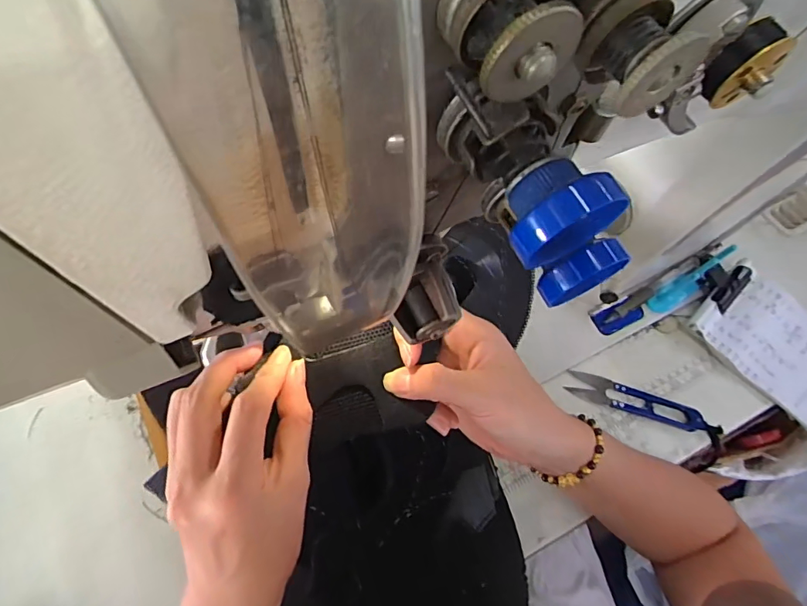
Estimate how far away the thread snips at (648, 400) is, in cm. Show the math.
Edge pixels: (564, 387), (720, 432)
True size ~ 14.9 cm
Size in pixels = sqrt((720 - 564)**2 + (432 - 387)**2) = 162 px
Focal length ~ 490 px
Distance = focal length * true size / size in pixels = 490 * 14.9 / 162 = 45.1 cm
